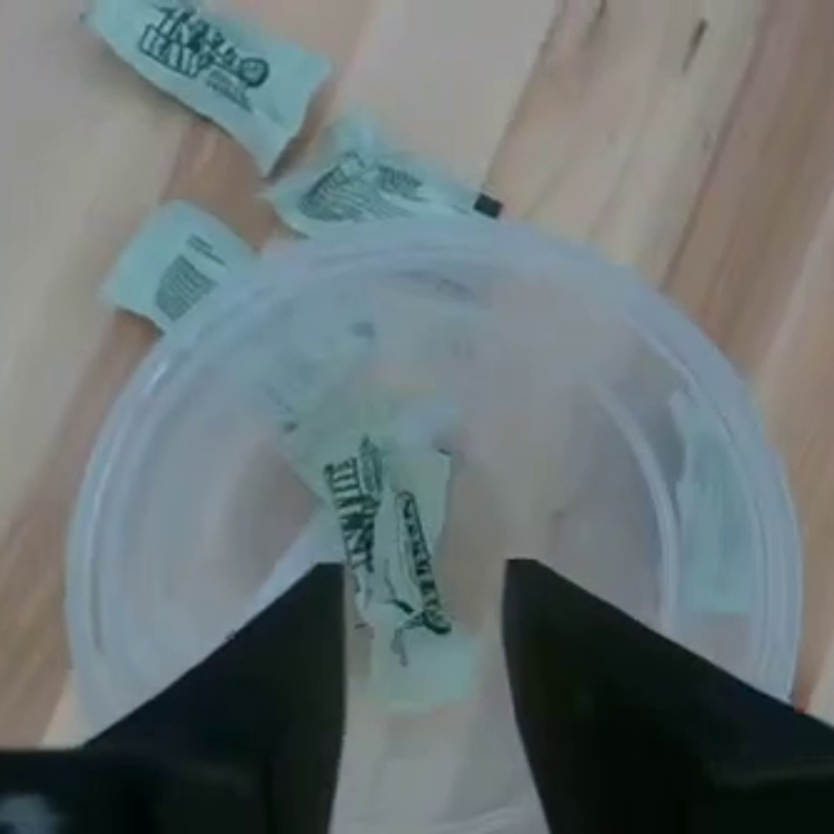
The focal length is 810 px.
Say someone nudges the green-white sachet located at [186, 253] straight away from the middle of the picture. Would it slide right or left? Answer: left
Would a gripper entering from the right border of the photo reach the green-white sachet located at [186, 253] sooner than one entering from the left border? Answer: no
